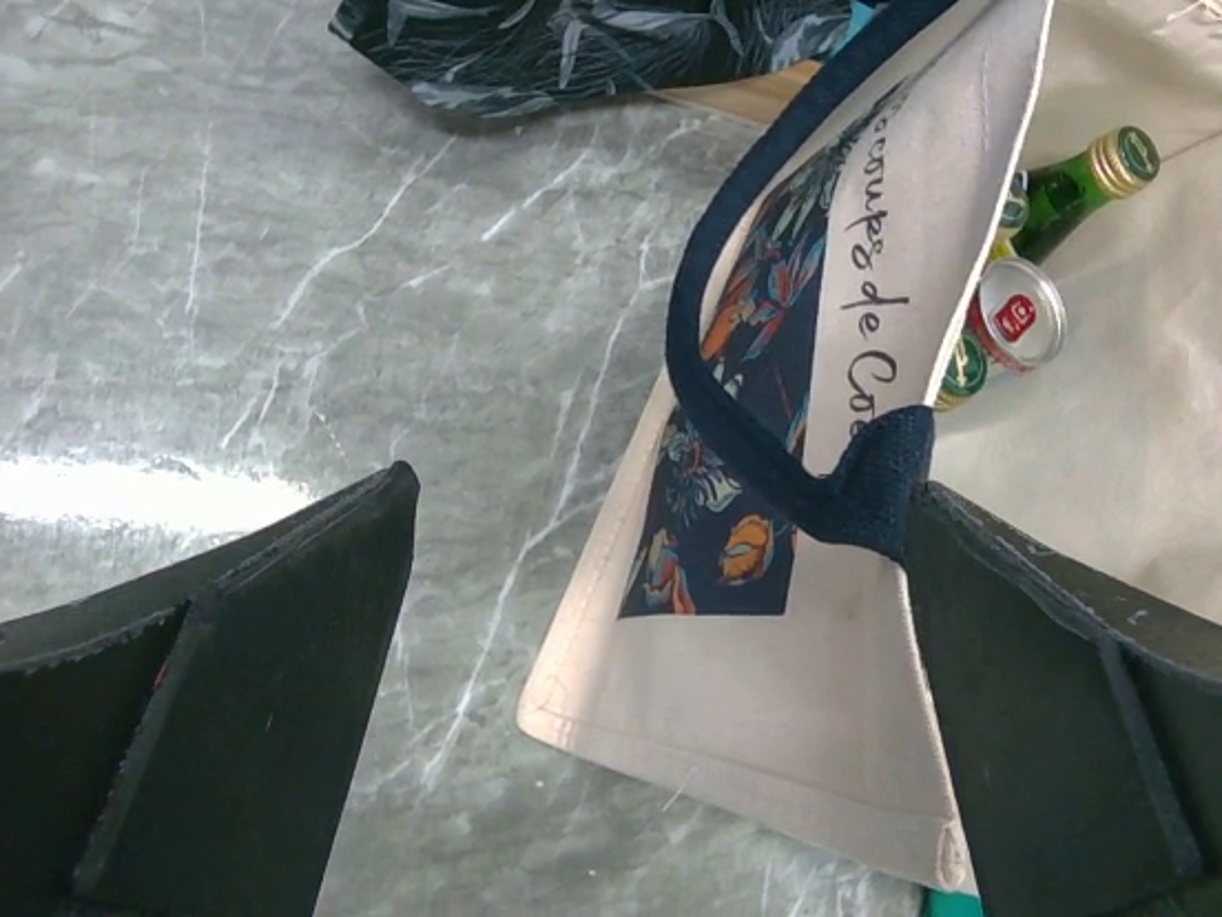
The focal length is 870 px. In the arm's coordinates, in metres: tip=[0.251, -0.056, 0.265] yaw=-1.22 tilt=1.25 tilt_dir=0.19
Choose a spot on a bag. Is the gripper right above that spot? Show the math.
Bag: at (1205, 450)
Spot straight below the gripper: (412, 606)
Gap right in the image ≈ 0.263 m
Gap up in the image ≈ 0.058 m
Image right, in the arm's axes = (cos(yaw), sin(yaw)) = (cos(-1.22), sin(-1.22)) = (0.344, -0.939)
Image up, in the arm's axes = (-sin(yaw), cos(yaw)) = (0.939, 0.344)
Move = gap right × image right + gap up × image up = 0.263 × (0.344, -0.939) + 0.058 × (0.939, 0.344) = (0.145, -0.227) m
New position = tip + move = (0.251, -0.056) + (0.145, -0.227) = (0.396, -0.283) m
Distance to move = √(0.145² + (-0.227)²) = 0.269 m
Lined up (within 0.02 m)? 0.269 ≥ 0.02, so no
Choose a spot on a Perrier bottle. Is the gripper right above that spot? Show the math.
Perrier bottle: at (1121, 162)
Spot straight below the gripper: (412, 606)
Gap right in the image ≈ 0.233 m
Gap up in the image ≈ 0.176 m
Image right, in the arm's axes = (cos(yaw), sin(yaw)) = (cos(-1.22), sin(-1.22)) = (0.344, -0.939)
Image up, in the arm's axes = (-sin(yaw), cos(yaw)) = (0.939, 0.344)
Move = gap right × image right + gap up × image up = 0.233 × (0.344, -0.939) + 0.176 × (0.939, 0.344) = (0.245, -0.158) m
New position = tip + move = (0.251, -0.056) + (0.245, -0.158) = (0.496, -0.214) m
Distance to move = √(0.245² + (-0.158)²) = 0.292 m
Lined up (within 0.02 m)? 0.292 ≥ 0.02, so no
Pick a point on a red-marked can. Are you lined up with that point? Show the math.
Red-marked can: at (1017, 324)
Spot straight below the gripper: (412, 606)
Gap right in the image ≈ 0.220 m
Gap up in the image ≈ 0.121 m
Image right, in the arm's axes = (cos(yaw), sin(yaw)) = (cos(-1.22), sin(-1.22)) = (0.344, -0.939)
Image up, in the arm's axes = (-sin(yaw), cos(yaw)) = (0.939, 0.344)
Move = gap right × image right + gap up × image up = 0.220 × (0.344, -0.939) + 0.121 × (0.939, 0.344) = (0.189, -0.165) m
New position = tip + move = (0.251, -0.056) + (0.189, -0.165) = (0.440, -0.221) m
Distance to move = √(0.189² + (-0.165)²) = 0.251 m
Lined up (within 0.02 m)? 0.251 ≥ 0.02, so no
